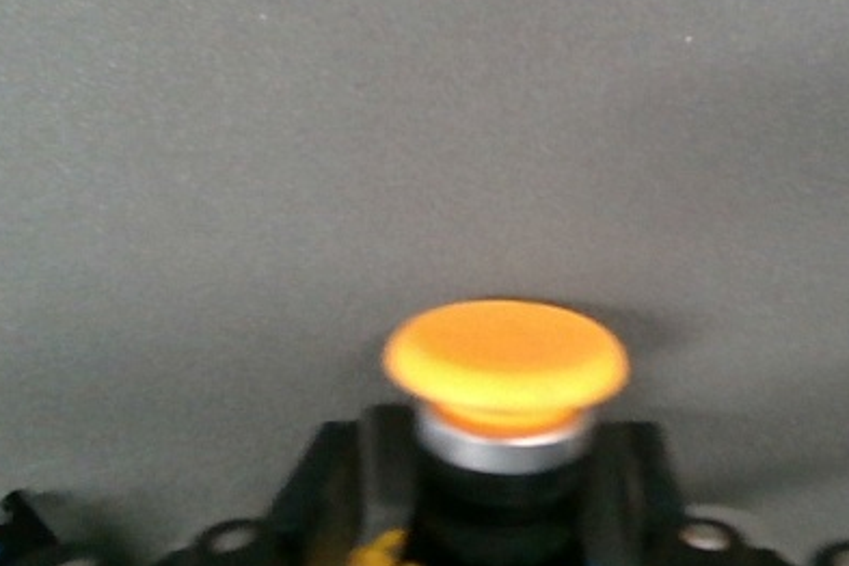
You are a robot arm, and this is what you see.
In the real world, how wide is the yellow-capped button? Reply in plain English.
To grasp the yellow-capped button, the gripper must open about 3.9 centimetres.
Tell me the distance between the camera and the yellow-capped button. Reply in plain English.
The yellow-capped button is at a depth of 12.8 centimetres.
